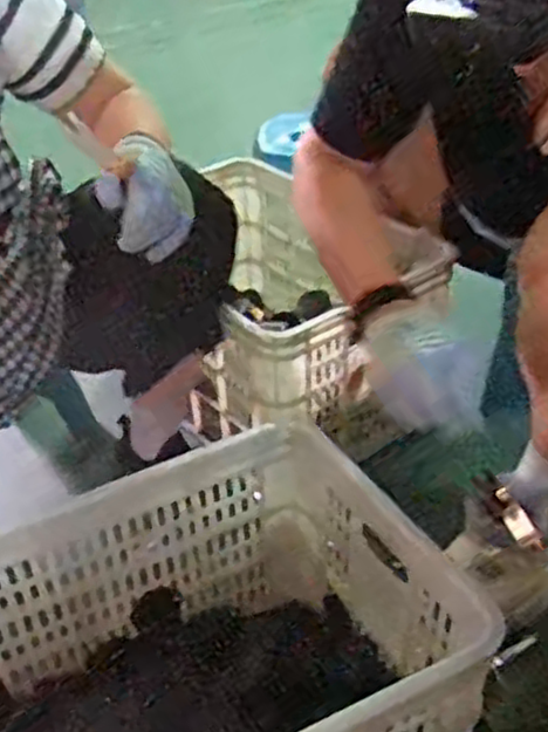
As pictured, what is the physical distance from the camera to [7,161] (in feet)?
3.327

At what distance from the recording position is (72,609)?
873 millimetres

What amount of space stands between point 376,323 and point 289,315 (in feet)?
1.489

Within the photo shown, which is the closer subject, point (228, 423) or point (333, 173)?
point (333, 173)

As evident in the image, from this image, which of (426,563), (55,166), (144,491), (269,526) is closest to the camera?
(426,563)

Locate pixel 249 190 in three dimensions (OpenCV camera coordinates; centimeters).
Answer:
(-4.7, -32.3, 160.4)

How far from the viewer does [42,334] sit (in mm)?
1067

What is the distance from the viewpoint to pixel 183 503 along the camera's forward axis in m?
0.888

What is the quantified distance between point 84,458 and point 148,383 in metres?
0.220

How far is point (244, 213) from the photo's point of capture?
1.605m

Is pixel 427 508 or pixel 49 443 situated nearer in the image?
pixel 427 508

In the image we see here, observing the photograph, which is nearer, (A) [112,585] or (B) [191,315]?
(A) [112,585]

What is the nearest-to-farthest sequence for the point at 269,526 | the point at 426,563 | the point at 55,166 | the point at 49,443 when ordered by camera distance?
the point at 426,563
the point at 269,526
the point at 55,166
the point at 49,443

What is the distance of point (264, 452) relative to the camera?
92.9 cm

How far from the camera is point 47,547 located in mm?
814

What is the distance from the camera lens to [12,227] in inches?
41.37

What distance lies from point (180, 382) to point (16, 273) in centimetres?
28.3

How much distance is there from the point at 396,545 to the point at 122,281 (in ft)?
1.828

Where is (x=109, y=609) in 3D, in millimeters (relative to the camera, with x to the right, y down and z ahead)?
(-184, 272, 895)

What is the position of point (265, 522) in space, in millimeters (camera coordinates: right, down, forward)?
(-11, 188, 975)

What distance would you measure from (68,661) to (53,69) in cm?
72.7

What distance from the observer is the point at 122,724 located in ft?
3.043

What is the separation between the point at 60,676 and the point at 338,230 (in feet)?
1.959
